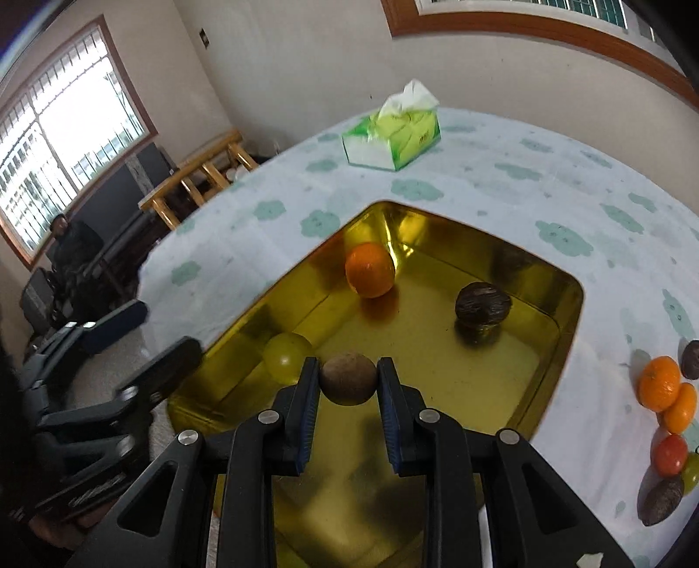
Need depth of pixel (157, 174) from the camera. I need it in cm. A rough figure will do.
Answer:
178 centimetres.
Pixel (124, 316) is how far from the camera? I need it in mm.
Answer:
Roughly 139 millimetres from the viewpoint.
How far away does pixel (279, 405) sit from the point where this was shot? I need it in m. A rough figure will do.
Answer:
Its depth is about 0.09 metres.
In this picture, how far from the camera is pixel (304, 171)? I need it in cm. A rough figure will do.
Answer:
Close to 41 centimetres.
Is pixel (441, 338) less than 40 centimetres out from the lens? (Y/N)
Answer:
Y.
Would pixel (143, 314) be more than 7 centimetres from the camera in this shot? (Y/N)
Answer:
Y.
